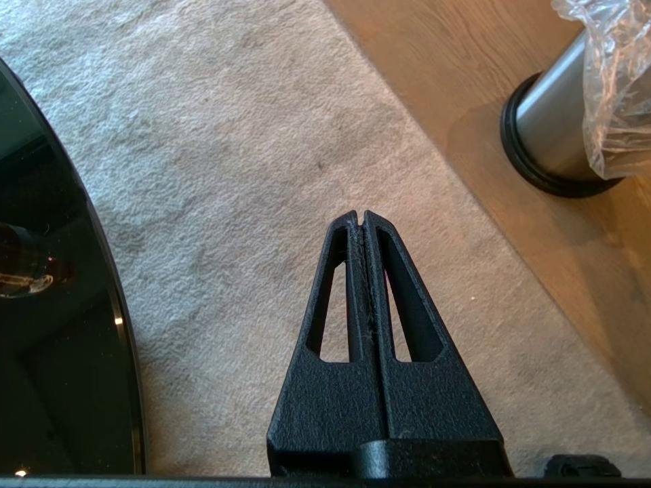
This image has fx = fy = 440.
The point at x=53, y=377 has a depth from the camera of 25.1cm.
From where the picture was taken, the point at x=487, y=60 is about 80.5cm away.
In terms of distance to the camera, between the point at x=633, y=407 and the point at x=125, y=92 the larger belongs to the point at x=125, y=92.
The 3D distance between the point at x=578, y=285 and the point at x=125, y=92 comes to 83.3cm.
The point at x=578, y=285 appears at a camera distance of 70.8cm.
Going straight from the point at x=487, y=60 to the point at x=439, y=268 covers 40.0cm.
